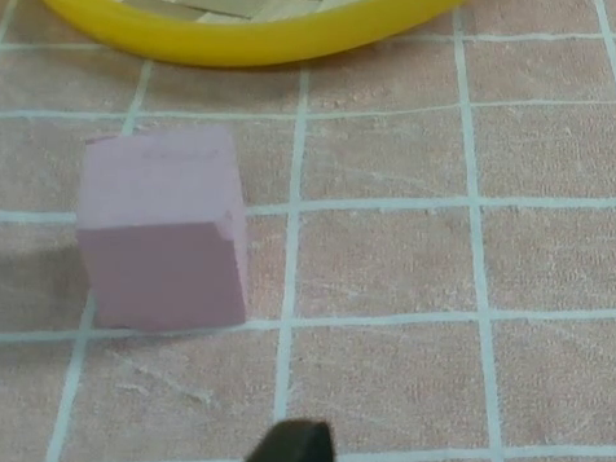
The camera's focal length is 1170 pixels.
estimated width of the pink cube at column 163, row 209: 36 mm
